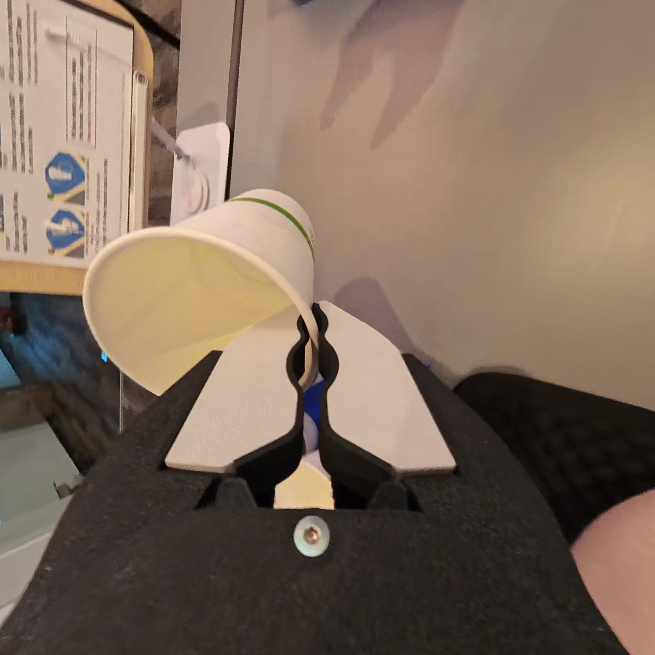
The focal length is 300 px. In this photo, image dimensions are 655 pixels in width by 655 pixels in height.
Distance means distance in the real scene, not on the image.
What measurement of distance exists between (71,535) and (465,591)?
64mm

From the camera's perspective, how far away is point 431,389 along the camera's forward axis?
8.5 centimetres

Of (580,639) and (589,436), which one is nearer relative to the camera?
(580,639)

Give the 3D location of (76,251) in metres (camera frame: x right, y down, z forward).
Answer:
(-0.313, -0.094, 0.364)

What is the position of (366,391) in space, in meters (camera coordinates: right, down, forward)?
(0.010, 0.017, 0.083)

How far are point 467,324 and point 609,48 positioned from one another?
22.4cm

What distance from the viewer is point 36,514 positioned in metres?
2.503

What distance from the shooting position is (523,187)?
264mm

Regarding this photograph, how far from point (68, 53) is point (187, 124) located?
22.7cm

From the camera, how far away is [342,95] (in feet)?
1.162

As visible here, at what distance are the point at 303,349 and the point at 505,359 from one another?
24.6 cm

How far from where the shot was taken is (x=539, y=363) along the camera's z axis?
0.876 ft

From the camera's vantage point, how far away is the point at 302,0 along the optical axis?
375 millimetres

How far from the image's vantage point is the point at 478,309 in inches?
11.46

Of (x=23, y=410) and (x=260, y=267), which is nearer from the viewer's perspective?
(x=260, y=267)

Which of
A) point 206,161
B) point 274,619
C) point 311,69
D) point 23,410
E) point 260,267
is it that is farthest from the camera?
point 23,410

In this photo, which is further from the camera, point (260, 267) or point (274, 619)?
point (260, 267)

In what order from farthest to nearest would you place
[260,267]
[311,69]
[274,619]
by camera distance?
[311,69] → [260,267] → [274,619]

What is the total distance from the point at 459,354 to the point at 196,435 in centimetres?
28.4

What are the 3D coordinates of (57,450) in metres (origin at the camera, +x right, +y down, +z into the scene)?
(-3.446, 1.560, 3.758)

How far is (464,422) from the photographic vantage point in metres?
0.076

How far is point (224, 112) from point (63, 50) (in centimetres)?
20.5

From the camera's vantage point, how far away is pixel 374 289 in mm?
350
